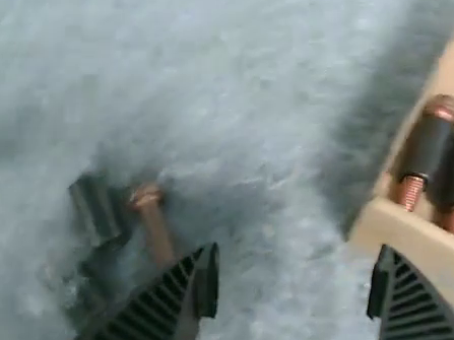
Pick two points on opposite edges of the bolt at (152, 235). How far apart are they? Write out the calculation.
Physical size ≈ 3.8 cm
Edge pixels: (143, 184), (158, 265)
Size in the image = √((158 − 143)² + (265 − 184)²) = 82 px
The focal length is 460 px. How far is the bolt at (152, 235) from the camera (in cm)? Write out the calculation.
Depth = focal length × physical size / size in the image = 460 × 3.8 / 82 = 21.3 cm
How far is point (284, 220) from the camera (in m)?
0.22
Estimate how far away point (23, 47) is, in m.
0.27
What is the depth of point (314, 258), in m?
0.21
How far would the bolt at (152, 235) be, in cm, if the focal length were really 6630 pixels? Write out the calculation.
Depth = focal length × physical size / size in the image = 6630 × 3.8 / 82 = 307.2 cm
